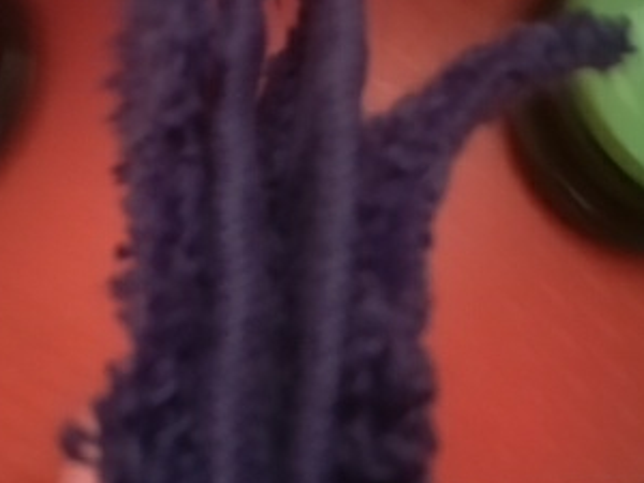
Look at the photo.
depth at the point at column 632, row 387 (millimetres) = 183
estimated 3D distance, the point at column 552, row 7 to the point at column 546, row 357 (millimetres) = 86
the point at column 552, row 7 depth (millimetres) = 177
